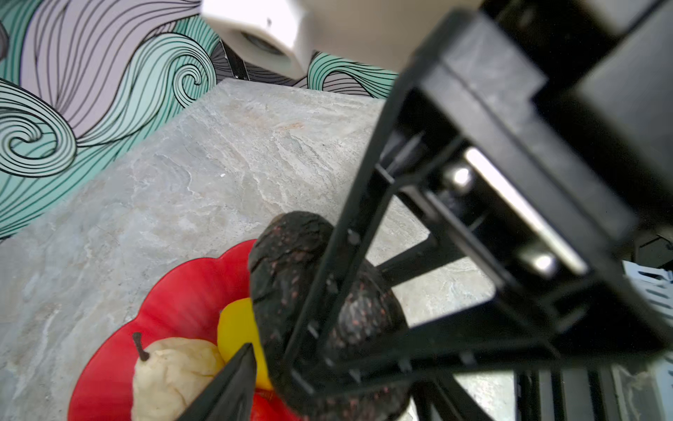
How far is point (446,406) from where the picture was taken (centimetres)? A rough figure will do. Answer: Somewhere near 6 cm.
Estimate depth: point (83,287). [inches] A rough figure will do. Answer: Around 12 in.
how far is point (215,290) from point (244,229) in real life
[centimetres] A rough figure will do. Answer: It comes to 10 cm.
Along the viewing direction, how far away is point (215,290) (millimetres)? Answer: I'd estimate 263 mm.
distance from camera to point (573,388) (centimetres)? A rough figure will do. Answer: Estimated at 20 cm.
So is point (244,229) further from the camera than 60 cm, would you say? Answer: no
